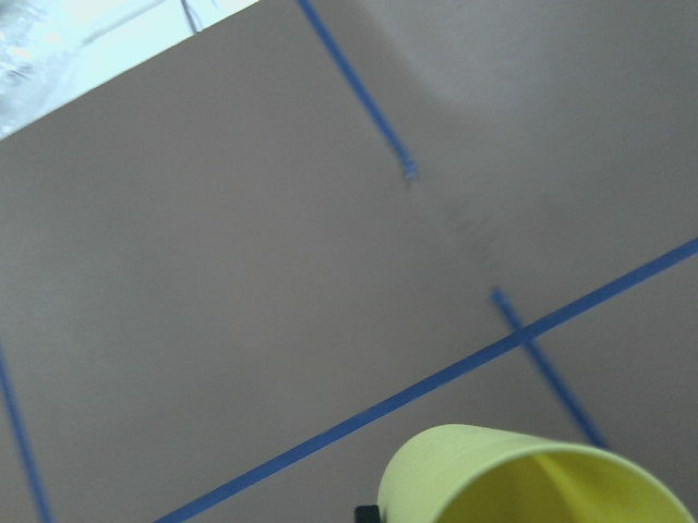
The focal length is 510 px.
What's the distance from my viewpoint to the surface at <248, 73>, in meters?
0.481 meters
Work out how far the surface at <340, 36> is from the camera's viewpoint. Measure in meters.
0.475 meters
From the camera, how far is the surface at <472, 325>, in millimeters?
383 millimeters
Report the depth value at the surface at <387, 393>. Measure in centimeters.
38.0 centimeters
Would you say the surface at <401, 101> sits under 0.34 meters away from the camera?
no
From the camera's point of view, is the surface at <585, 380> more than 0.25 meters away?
yes
